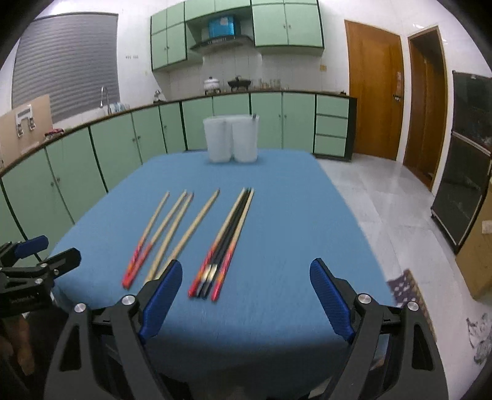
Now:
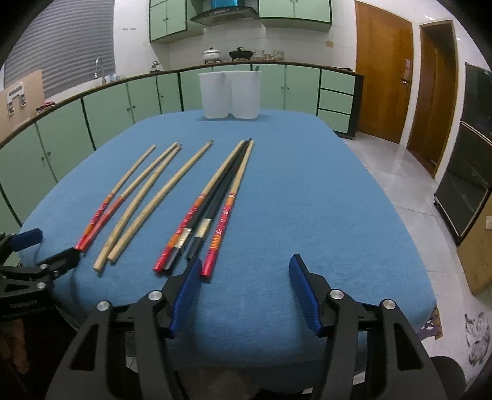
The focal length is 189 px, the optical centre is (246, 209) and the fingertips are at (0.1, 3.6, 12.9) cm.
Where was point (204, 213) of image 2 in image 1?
[218, 256]
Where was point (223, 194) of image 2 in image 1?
[229, 241]
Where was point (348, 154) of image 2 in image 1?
[334, 197]
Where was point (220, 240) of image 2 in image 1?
[223, 276]
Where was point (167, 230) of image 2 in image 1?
[193, 268]
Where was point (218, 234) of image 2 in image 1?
[222, 273]
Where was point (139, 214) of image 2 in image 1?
[169, 256]
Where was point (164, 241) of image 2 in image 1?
[192, 276]
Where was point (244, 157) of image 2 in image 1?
[245, 206]
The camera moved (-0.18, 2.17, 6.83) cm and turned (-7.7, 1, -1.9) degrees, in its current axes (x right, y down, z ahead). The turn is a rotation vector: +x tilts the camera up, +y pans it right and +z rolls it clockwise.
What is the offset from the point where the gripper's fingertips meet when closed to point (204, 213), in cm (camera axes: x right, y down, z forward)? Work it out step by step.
Match in image 1: (218, 256)
Lens distortion: small
With the camera's turn undone = (218, 256) rotated by (7.7, -1, 1.9) degrees = (214, 229)
Parallax in y = 229 − 213 = 16 px
Pixels from centre = 229 − 209 = 20 px
Depth = (focal length × move down − pixels from centre × move ahead) / parallax = (189 × 2.17 − 20 × 6.83) / 16 = (410.13 − 136.6) / 16 = 273.53 / 16 = 17.1 cm
Right of the camera = (x − centre x) × depth / focal length = (204 − 246) × 17.1 / 189 = -3.8 cm
Down from the camera = (y − centre y) × depth / focal length = (213 − 209) × 17.1 / 189 = 0.4 cm
From the fingertips = (right, down, depth) − fingertips = (-3.8, 0.4, 17.1) − (0.1, 3.6, 12.9) = (-3.9, -3.2, 4.2) cm
Between the fingers? no
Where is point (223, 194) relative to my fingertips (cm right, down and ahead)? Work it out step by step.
Match in image 1: (229, 241)
Lens distortion: small
With the camera's turn undone = (229, 241) rotated by (7.7, -1, 1.9) degrees = (225, 215)
Parallax in y = 215 − 194 = 21 px
Pixels from centre = 215 − 209 = 6 px
Depth = (focal length × move down − pixels from centre × move ahead) / parallax = (189 × 2.17 − 6 × 6.83) / 21 = (410.13 − 40.98) / 21 = 369.15 / 21 = 17.6 cm
Right of the camera = (x − centre x) × depth / focal length = (223 − 246) × 17.6 / 189 = -2.1 cm
Down from the camera = (y − centre y) × depth / focal length = (194 − 209) × 17.6 / 189 = -1.4 cm
From the fingertips = (right, down, depth) − fingertips = (-2.1, -1.4, 17.6) − (0.1, 3.6, 12.9) = (-2.2, -5.0, 4.7) cm
Between the fingers? no
